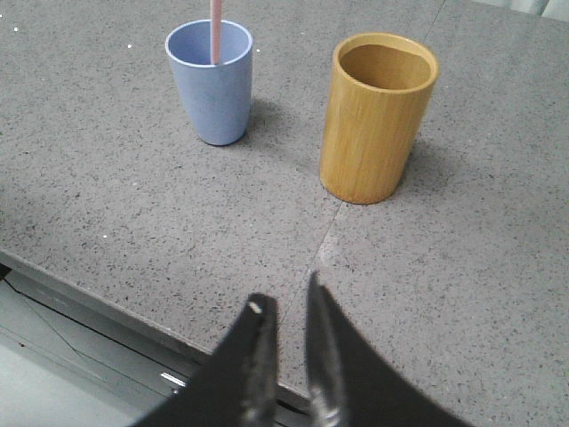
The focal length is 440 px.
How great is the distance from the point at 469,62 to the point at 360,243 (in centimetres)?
33.1

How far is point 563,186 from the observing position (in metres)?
0.436

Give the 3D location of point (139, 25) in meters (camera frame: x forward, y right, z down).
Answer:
(0.617, -0.199, -0.248)

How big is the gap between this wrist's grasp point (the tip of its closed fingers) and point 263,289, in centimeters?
24.8

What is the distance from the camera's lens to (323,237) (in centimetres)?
39.3

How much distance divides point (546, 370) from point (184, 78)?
0.370 m

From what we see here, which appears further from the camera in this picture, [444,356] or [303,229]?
[303,229]

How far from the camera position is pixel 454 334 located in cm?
33.8

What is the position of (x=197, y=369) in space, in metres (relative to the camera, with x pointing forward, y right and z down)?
(0.078, -0.015, 0.029)

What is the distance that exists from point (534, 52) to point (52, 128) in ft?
1.984

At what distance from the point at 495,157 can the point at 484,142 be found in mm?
22

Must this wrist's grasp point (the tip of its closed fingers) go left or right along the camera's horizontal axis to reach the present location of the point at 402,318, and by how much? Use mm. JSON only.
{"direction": "right", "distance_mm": 92}

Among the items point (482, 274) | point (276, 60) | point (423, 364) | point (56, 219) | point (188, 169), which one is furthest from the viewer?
point (276, 60)

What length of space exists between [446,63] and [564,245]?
0.282 m

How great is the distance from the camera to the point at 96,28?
1.995ft

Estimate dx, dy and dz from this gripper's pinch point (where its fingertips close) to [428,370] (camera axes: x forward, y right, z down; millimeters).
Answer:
(204, 104, 89)

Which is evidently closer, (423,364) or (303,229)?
(423,364)

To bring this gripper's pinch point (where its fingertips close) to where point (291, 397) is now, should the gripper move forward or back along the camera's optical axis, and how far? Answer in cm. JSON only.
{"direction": "forward", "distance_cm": 19.7}

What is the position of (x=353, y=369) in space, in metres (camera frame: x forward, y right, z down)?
(0.077, 0.013, 0.029)

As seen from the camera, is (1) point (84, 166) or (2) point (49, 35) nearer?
(1) point (84, 166)

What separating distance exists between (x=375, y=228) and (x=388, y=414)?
1.131 ft

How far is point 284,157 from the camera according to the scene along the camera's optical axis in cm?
45.7

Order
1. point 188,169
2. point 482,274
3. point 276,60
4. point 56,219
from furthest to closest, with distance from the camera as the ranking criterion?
point 276,60, point 188,169, point 56,219, point 482,274

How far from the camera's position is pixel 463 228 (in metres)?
0.402

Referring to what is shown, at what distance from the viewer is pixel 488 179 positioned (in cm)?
44.1

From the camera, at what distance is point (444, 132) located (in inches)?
19.03

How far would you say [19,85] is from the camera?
0.526 m
